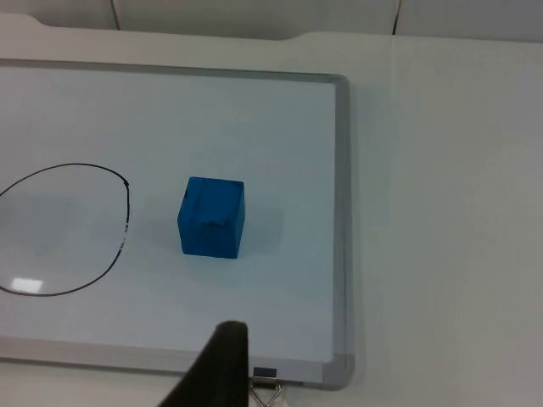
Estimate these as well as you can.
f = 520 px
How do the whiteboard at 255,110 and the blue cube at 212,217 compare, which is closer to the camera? blue cube
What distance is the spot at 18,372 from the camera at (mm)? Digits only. 397
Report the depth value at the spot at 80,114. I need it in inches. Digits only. 23
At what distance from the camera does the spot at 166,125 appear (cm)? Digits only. 58
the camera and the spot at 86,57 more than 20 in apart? Yes
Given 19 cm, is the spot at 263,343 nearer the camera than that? No
